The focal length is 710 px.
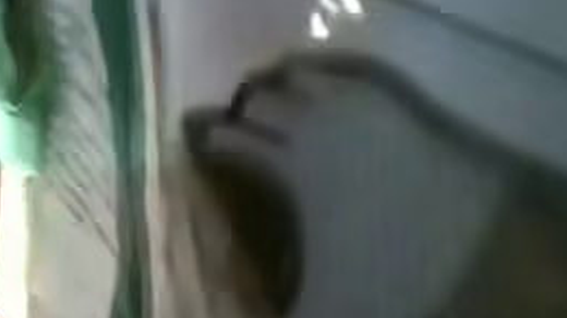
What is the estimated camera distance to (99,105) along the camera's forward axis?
0.18m

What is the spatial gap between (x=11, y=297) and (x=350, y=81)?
4.60 inches

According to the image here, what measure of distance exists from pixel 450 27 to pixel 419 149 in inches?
1.31

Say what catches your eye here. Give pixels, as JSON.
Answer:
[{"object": "clear wrapper", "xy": [450, 240]}]

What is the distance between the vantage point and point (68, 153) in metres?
0.18

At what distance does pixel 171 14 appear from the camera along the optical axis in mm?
174

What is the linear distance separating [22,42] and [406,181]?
0.11 metres

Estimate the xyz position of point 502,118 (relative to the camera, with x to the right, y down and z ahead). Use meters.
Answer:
(0.059, -0.011, 0.200)

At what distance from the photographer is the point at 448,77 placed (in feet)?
0.64

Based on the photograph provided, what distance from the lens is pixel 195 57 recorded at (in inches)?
7.03

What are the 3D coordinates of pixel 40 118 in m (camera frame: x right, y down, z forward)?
(-0.062, -0.010, 0.175)

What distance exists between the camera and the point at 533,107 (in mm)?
201

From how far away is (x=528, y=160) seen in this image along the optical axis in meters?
0.20

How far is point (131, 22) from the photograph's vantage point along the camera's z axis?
17.2 cm
